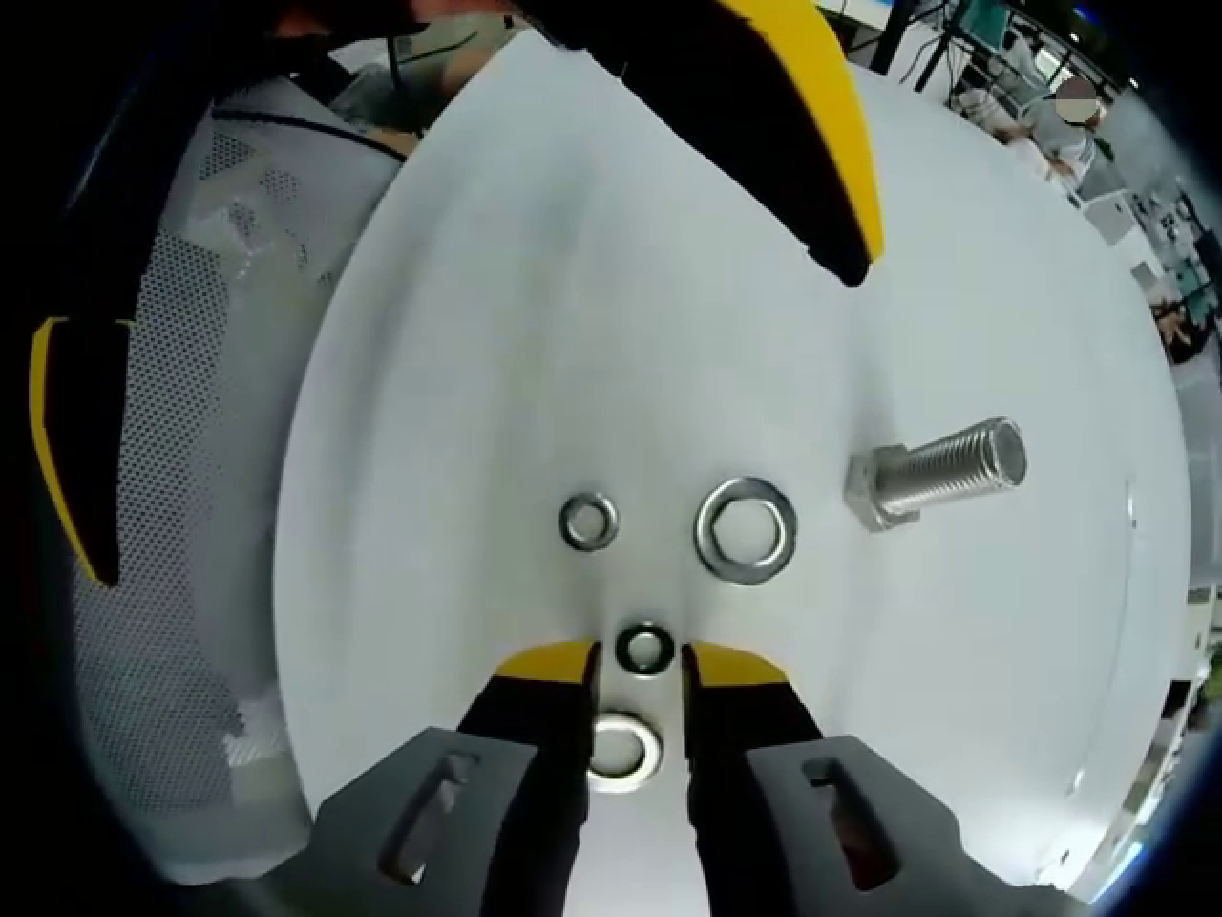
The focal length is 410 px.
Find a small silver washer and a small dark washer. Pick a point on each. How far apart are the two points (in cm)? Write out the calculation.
Small silver washer: at (589, 520), depth ≈ 12.9 cm
Small dark washer: at (648, 646), depth ≈ 12.0 cm
Gap across the image ≈ 4.4 cm
Depth gap = 12.9 - 12.0 = 0.9 cm
Straight-line distance = sqrt(gap across the image^2 + depth gap^2) = sqrt(4.4^2 + 0.9^2) = 4.5 cm
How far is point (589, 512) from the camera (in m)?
0.129
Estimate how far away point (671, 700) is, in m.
0.117
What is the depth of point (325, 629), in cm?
12.2
